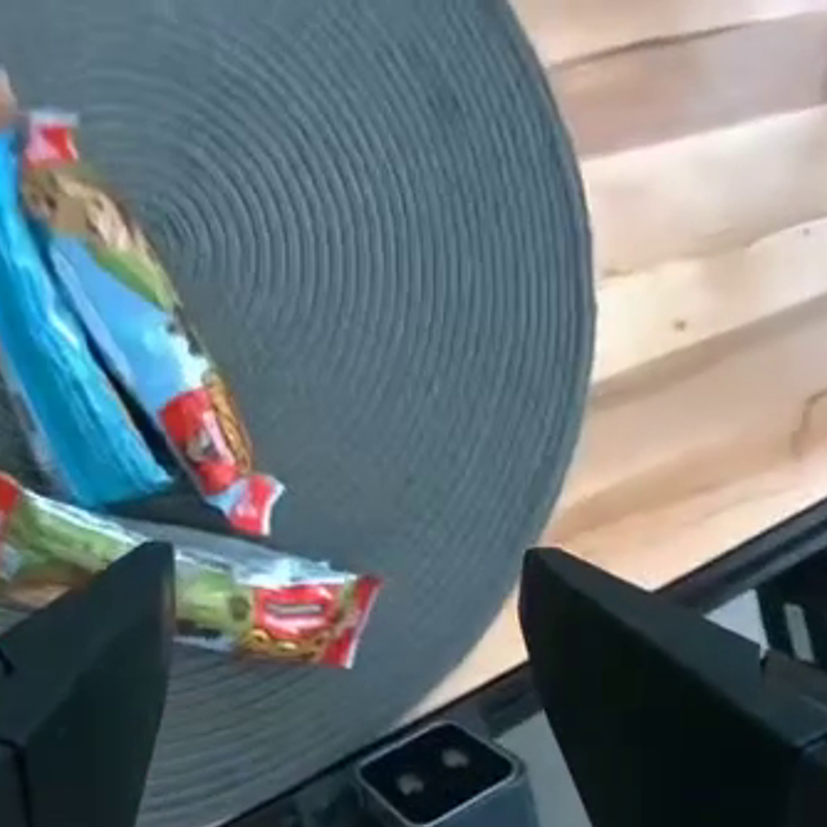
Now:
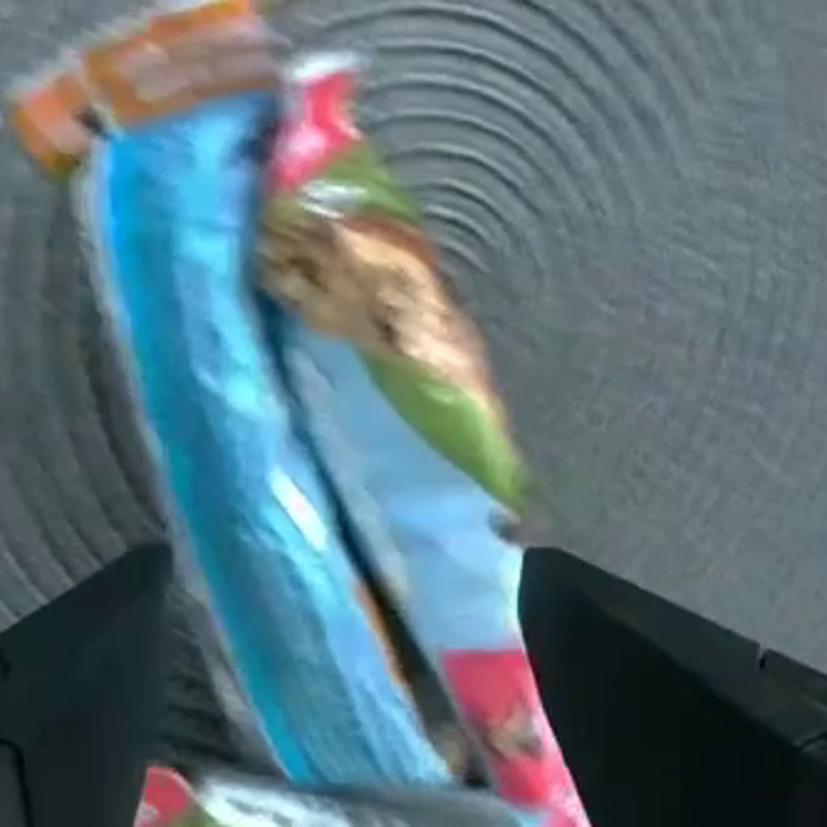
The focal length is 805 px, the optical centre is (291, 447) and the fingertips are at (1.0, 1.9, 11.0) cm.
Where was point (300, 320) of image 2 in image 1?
[50, 229]
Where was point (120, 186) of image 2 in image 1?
out of view
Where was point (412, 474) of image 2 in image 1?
[121, 306]
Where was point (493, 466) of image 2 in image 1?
[162, 296]
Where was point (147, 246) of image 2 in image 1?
out of view
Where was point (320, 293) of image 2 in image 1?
[57, 212]
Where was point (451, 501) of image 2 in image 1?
[143, 318]
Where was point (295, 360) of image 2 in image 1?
[52, 253]
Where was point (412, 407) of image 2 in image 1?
[115, 269]
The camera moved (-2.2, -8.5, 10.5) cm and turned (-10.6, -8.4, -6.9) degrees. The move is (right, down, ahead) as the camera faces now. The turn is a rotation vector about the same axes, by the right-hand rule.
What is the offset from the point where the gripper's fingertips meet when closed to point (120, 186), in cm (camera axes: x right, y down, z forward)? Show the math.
In image 1: out of view, so can't triangulate
Depth: about 11.1 cm
Right of the camera = (x - centre x) * depth / focal length = (120 - 291) * 11.1 / 805 = -2.4 cm
Down from the camera = (y - centre y) * depth / focal length = (186 - 447) * 11.1 / 805 = -3.6 cm
From the fingertips = (right, down, depth) - fingertips = (-2.4, -3.6, 11.1) - (1.0, 1.9, 11.0) = (-3.4, -5.5, 0.1) cm
Is that point where the fingertips would close? no
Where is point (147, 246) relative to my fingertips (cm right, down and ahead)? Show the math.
In image 1: out of view, so can't triangulate
Depth: about 11.2 cm
Right of the camera = (x - centre x) * depth / focal length = (147 - 291) * 11.2 / 805 = -2.0 cm
Down from the camera = (y - centre y) * depth / focal length = (246 - 447) * 11.2 / 805 = -2.8 cm
From the fingertips = (right, down, depth) - fingertips = (-2.0, -2.8, 11.2) - (1.0, 1.9, 11.0) = (-3.0, -4.7, 0.2) cm
Is that point where the fingertips would close? no
